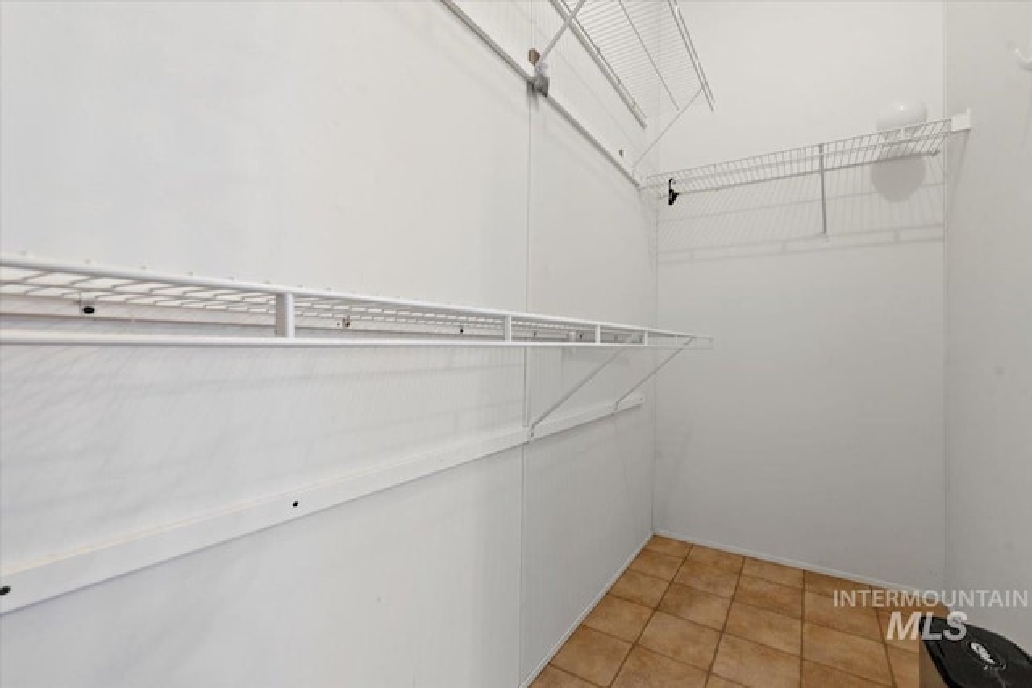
the light patterned tile at (765, 627)/the shelf support bracket at (576, 389) farther from lens:
light patterned tile
length estimate for the shelf support bracket at (576, 389) (m):
0.39
the light patterned tile at (765, 627) major axis length (m):
0.26
the light patterned tile at (765, 627) ↔ the shelf support bracket at (576, 389) distance (m):
1.10
